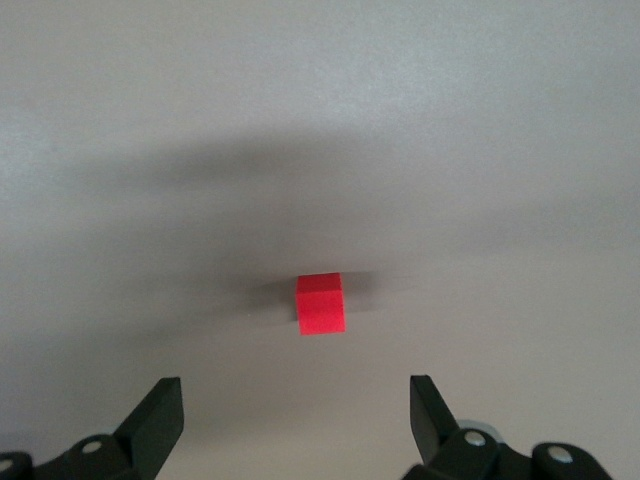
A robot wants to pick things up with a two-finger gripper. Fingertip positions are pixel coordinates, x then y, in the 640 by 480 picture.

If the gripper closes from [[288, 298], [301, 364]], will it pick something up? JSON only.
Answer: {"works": false, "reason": "finger_hits_object"}

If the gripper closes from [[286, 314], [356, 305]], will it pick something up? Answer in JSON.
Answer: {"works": true}

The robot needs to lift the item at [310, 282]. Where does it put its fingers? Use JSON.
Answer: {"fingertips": [[285, 300], [354, 295]]}

